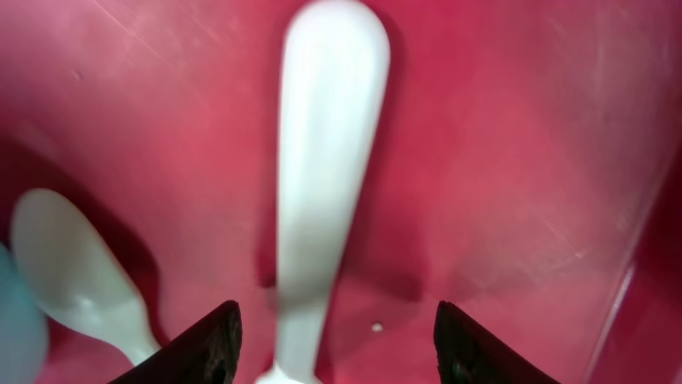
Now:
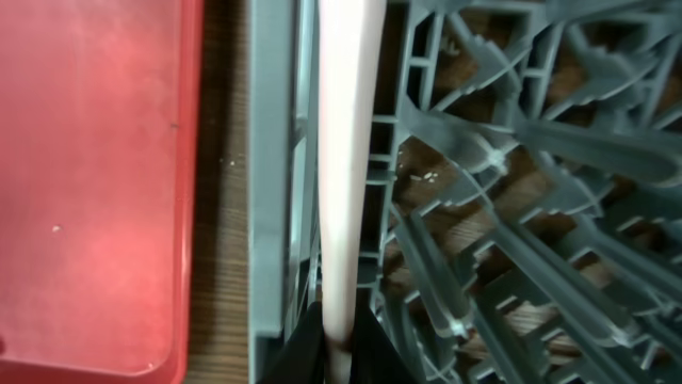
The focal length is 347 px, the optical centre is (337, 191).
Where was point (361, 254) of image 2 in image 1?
out of view
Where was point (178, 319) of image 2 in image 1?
out of view
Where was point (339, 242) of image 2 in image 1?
moved
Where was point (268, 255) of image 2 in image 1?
moved
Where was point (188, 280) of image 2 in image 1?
out of view
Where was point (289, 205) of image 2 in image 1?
moved
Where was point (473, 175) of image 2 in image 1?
out of view
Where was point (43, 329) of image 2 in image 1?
out of view
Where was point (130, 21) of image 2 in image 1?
out of view
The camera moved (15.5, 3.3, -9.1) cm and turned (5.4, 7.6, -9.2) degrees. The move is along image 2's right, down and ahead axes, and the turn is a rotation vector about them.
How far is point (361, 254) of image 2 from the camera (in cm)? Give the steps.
In image 1: out of view, so can't triangulate
Depth by eye ≈ 18.7 cm
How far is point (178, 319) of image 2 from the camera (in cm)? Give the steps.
In image 1: out of view, so can't triangulate
Depth by eye ≈ 21.1 cm
